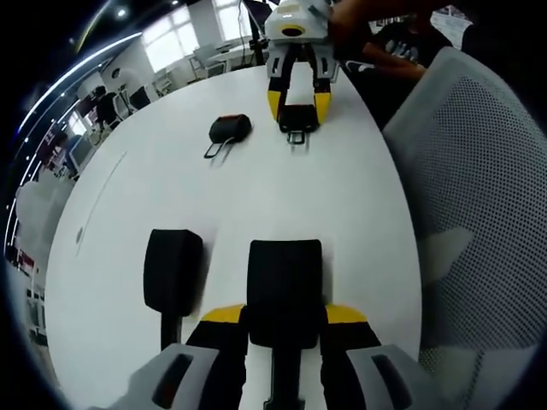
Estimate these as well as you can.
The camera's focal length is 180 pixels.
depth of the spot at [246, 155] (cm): 21.0
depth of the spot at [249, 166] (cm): 20.1
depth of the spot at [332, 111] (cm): 24.5
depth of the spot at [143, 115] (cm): 43.0
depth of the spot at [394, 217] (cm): 15.1
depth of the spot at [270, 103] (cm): 22.4
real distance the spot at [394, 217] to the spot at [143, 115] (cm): 75.7
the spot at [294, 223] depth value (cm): 16.0
